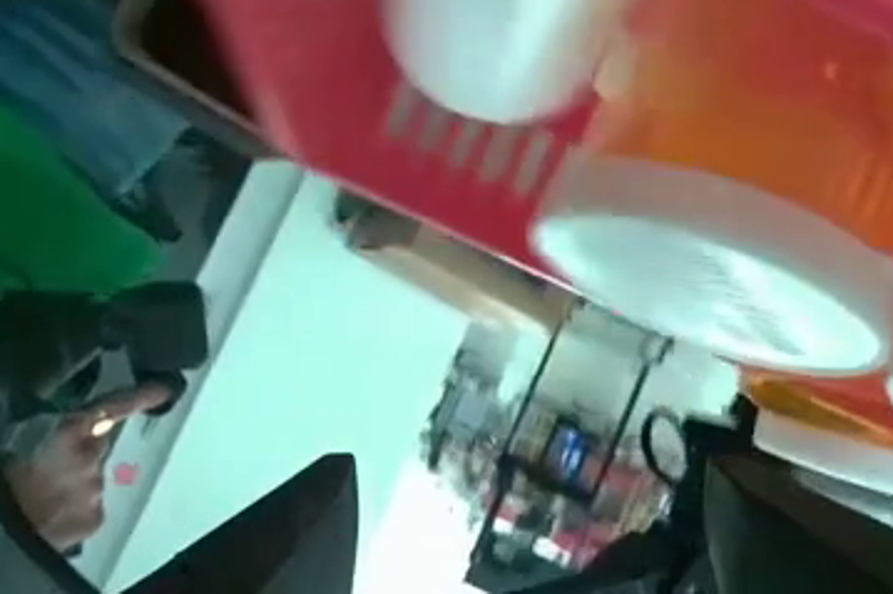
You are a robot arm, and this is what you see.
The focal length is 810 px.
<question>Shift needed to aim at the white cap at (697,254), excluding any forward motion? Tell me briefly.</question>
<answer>1.4 centimetres right and 3.5 centimetres up.</answer>
